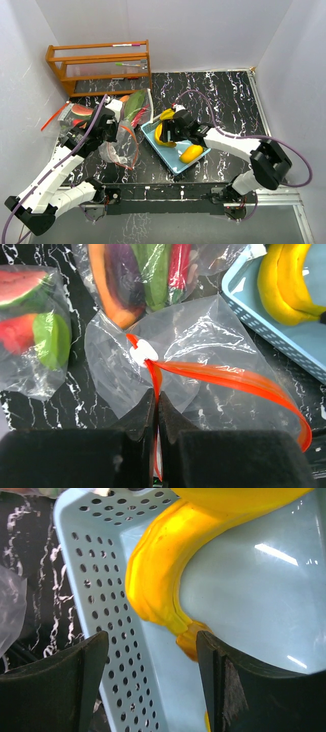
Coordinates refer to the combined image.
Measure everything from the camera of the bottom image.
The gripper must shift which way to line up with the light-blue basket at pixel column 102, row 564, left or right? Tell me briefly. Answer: Going by the photo, left.
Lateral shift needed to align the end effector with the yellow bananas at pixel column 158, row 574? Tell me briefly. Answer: About 0.5 centimetres to the right.
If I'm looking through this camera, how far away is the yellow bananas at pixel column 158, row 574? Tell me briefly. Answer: Depth: 15.8 centimetres.
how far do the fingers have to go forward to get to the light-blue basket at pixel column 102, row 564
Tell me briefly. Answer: 8.5 centimetres along the approach axis.
